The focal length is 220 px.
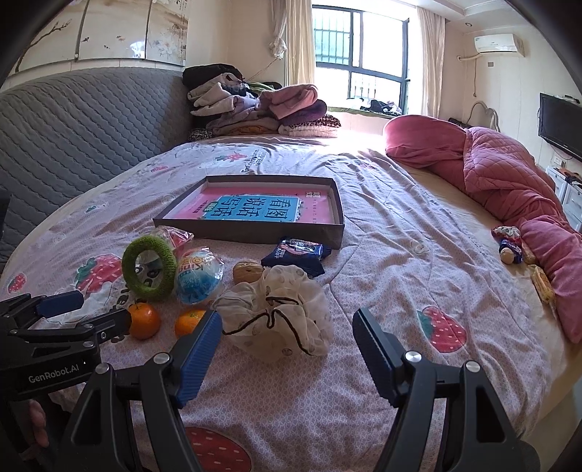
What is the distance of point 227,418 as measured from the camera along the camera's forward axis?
126mm

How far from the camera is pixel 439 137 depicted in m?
0.65

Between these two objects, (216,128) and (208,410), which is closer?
(208,410)

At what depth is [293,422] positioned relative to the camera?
128 mm

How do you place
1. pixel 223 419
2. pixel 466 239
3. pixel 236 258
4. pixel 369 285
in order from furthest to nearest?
pixel 466 239, pixel 236 258, pixel 369 285, pixel 223 419

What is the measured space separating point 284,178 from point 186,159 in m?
0.48

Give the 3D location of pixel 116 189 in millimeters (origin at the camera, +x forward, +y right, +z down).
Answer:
(506, -519, -196)

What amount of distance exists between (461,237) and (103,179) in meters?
1.15

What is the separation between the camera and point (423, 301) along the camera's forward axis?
0.717ft

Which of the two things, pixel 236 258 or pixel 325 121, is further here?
pixel 325 121

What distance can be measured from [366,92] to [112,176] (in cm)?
355.8

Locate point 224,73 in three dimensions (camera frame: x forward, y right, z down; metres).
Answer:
(1.106, -0.437, -1.235)

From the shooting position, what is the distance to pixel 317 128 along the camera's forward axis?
1.20 metres

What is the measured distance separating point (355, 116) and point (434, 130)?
219.9 centimetres

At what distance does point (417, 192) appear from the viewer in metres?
0.47

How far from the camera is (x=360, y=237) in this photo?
0.33 meters

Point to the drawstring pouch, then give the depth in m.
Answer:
(280, 309), 0.161 m

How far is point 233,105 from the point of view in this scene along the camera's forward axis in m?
1.13
